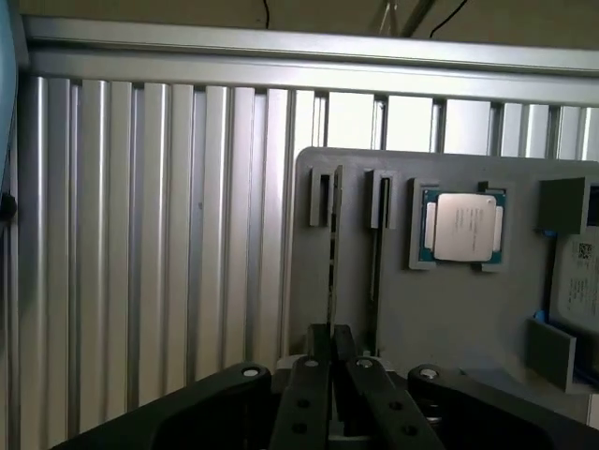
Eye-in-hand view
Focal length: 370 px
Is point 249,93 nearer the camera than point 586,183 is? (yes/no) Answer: No.
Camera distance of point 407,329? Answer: 24.4cm.
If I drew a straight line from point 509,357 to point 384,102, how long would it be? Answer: 19.2cm.
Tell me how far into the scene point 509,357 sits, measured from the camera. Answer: 24.7cm.
